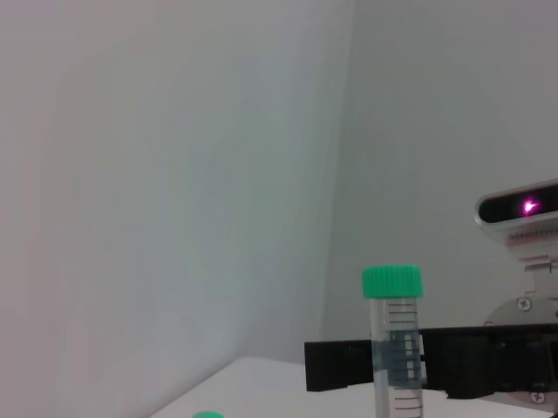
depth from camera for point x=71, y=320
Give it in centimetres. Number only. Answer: 49.4
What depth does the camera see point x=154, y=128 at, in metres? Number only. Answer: 0.575
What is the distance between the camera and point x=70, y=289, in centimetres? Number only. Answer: 48.9
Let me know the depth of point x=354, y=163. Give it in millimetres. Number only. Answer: 1144
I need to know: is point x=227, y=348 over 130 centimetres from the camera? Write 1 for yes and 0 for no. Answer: 0
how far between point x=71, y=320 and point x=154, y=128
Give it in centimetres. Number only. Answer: 21.6
